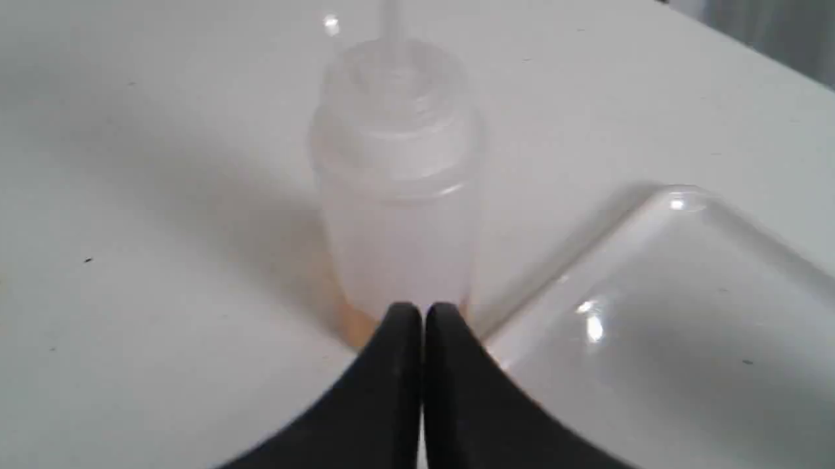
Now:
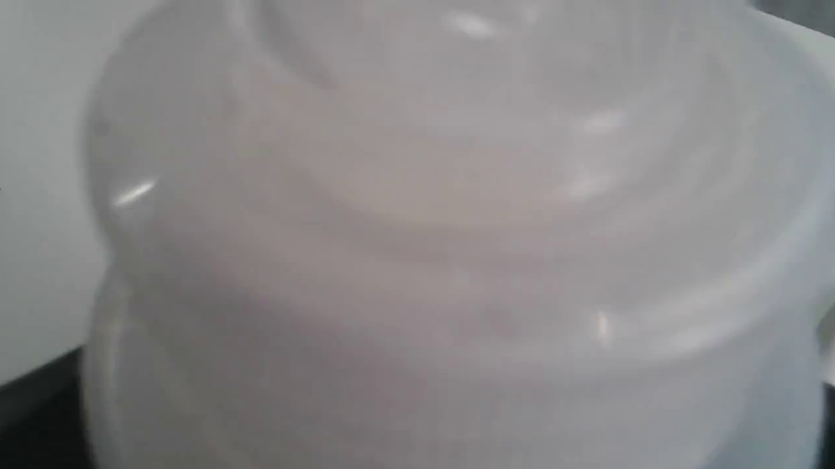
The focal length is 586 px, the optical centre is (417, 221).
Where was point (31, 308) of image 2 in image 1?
[198, 177]
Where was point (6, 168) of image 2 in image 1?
[165, 95]
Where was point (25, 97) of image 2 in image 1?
[166, 48]
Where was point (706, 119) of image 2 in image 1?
[615, 85]
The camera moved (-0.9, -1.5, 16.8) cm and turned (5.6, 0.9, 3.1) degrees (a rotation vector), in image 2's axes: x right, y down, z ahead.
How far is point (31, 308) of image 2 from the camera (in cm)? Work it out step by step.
Same point in image 1: (198, 177)
Lens distortion: small
With the camera's turn undone = (198, 177) rotated by (-5.6, -0.9, -3.1) degrees = (187, 246)
Disparity in x = 187 - 31 = 156 px
Pixels from centre = 187 - 417 = -230 px
Depth = (focal length * move right - pixels from centre * move ahead) / disparity = (586 * (-0.9) - (-230) * 16.8) / 156 = (-527.4 - (-3864)) / 156 = 3336.6 / 156 = 21.4 cm
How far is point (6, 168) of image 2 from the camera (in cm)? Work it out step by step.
Same point in image 1: (165, 95)
Lens distortion: small
With the camera's turn undone = (165, 95) rotated by (-5.6, -0.9, -3.1) degrees = (153, 167)
Disparity in x = 153 - 6 = 147 px
Pixels from centre = 153 - 417 = -264 px
Depth = (focal length * move right - pixels from centre * move ahead) / disparity = (586 * (-0.9) - (-264) * 16.8) / 147 = (-527.4 - (-4435.2)) / 147 = 3907.8 / 147 = 26.6 cm
